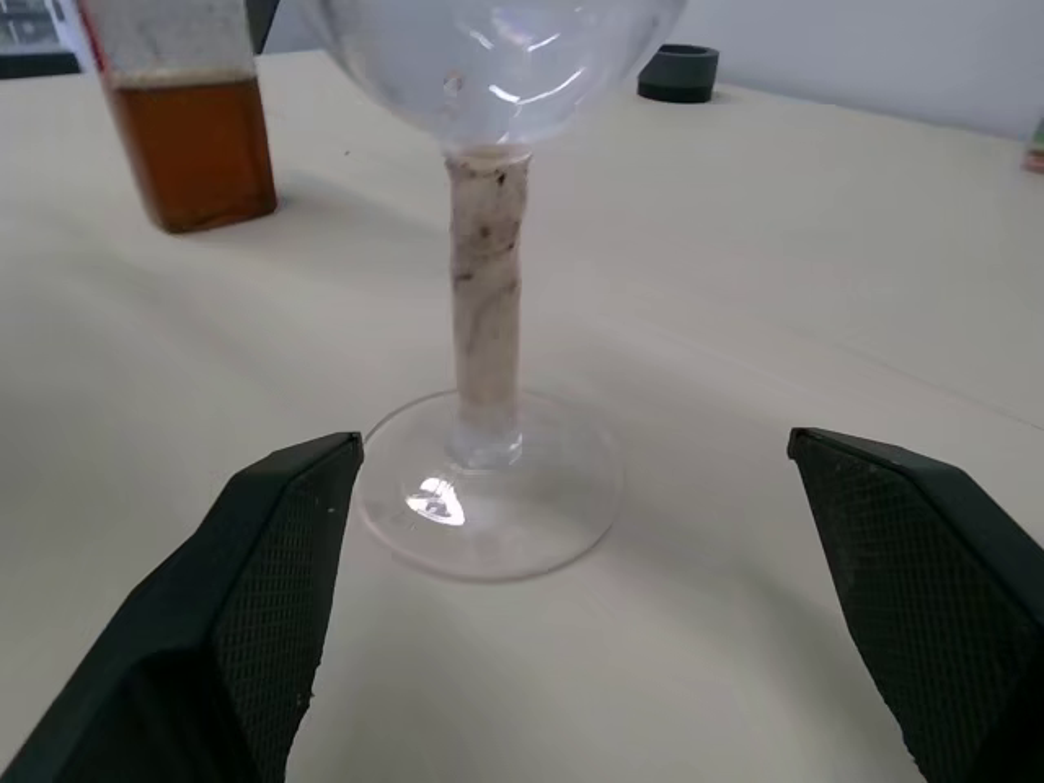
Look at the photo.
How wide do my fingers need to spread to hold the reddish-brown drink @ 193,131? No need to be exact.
0.06 m
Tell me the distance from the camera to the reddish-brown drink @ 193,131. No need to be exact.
0.28 m
